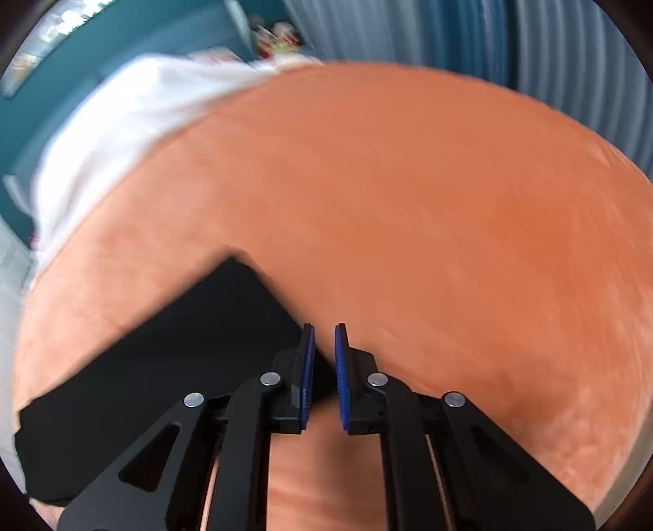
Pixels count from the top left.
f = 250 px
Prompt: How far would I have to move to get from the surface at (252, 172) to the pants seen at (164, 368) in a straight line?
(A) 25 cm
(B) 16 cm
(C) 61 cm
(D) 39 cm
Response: A

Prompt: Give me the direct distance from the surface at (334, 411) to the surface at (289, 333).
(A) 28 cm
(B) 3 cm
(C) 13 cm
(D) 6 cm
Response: D

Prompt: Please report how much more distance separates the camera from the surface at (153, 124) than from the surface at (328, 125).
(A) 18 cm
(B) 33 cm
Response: B

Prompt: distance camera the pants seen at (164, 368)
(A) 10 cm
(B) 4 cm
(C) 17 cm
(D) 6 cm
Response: C

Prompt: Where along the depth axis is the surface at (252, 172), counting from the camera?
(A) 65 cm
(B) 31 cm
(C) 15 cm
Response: B

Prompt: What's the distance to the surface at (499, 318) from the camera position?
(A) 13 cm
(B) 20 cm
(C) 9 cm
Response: A

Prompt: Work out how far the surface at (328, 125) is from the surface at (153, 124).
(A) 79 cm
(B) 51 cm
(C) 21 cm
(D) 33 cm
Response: A

